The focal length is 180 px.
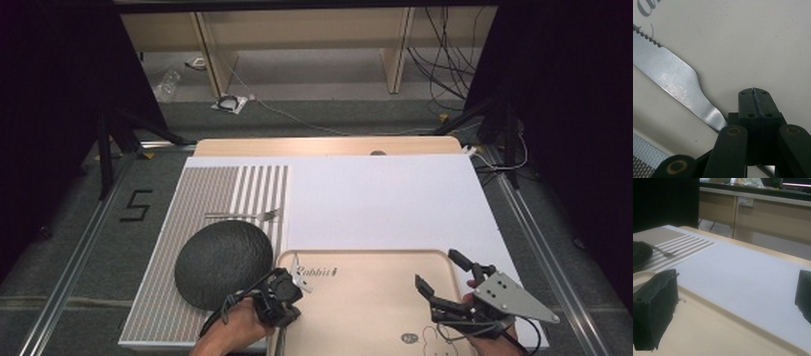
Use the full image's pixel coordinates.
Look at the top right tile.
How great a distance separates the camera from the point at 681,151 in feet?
0.358

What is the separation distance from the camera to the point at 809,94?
0.110 metres

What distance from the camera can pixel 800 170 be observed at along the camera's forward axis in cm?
5.1

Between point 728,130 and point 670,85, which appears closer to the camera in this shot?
point 728,130

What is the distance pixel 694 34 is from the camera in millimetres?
113

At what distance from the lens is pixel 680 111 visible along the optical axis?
112 mm

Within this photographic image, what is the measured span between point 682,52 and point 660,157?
0.223ft

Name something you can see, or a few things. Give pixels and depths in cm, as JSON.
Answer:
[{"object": "serrated blade", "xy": [653, 68], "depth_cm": 11.3}]

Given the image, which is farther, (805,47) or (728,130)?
(805,47)

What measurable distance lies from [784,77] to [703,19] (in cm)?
6.4

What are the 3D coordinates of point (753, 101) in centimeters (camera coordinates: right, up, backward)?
(1.5, -0.6, -8.5)

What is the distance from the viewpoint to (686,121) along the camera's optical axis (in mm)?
112

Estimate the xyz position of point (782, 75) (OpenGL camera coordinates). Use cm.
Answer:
(4.0, 0.9, -11.1)

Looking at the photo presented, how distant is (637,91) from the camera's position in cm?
11.3

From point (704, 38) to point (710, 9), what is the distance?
0.019 meters

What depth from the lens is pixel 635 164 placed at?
0.114 metres

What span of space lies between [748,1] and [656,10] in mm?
59

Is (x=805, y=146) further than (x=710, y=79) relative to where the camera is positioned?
No
